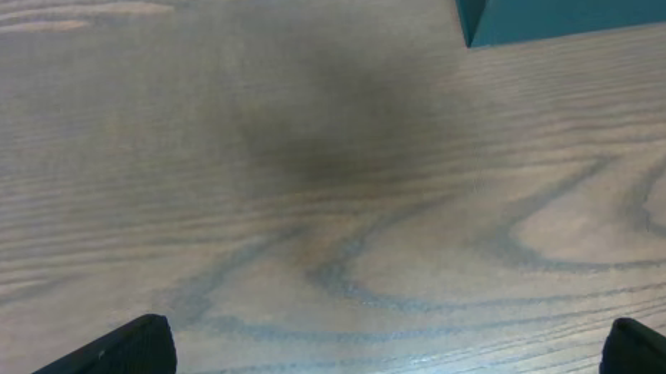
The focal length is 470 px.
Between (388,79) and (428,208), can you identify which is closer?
(428,208)

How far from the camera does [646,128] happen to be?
0.304 meters

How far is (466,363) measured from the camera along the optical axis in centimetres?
27.9

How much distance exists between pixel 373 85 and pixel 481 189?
0.346ft

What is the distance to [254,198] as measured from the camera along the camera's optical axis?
31.4cm

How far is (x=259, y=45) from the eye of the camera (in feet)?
1.119

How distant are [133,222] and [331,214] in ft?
0.419

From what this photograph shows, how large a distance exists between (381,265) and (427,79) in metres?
0.135

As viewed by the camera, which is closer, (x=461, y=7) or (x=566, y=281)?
(x=566, y=281)

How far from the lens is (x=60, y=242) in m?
0.317

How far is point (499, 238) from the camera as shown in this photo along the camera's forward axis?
11.61 inches

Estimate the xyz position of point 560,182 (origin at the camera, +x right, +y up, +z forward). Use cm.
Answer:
(15.4, 0.3, 30.0)

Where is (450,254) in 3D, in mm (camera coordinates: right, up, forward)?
(76, -43, 295)

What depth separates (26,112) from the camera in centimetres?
34.2

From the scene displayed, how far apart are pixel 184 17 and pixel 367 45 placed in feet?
0.447

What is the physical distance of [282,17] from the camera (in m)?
0.346

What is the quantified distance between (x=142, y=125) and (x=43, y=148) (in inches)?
2.61

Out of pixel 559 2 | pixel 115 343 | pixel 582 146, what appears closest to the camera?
pixel 115 343

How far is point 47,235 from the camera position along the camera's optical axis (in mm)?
319

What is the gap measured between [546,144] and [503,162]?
1.35 inches

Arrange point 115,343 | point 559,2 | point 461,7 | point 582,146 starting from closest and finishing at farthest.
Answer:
point 115,343 → point 559,2 → point 582,146 → point 461,7

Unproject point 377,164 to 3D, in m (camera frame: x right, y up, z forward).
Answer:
(0.031, 0.015, 0.313)

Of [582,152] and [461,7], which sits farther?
[461,7]
